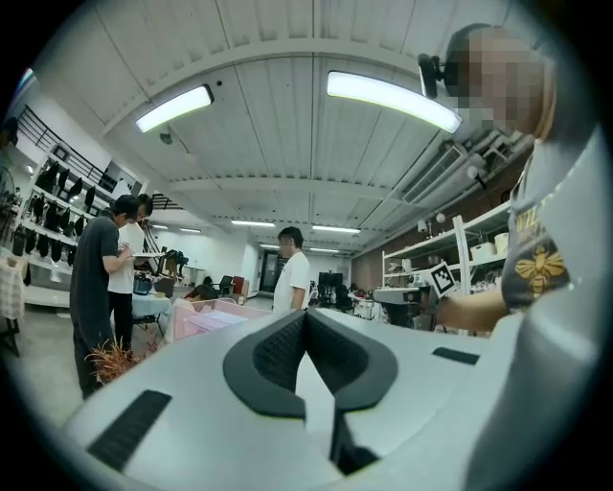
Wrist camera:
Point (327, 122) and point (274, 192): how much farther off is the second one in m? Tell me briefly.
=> Looks like 1.49 m.
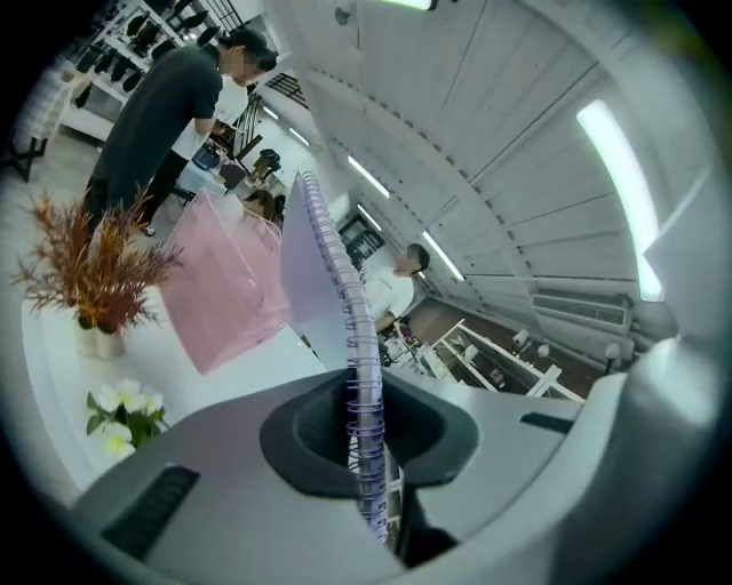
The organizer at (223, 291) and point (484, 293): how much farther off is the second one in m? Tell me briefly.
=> Looks like 3.05 m.
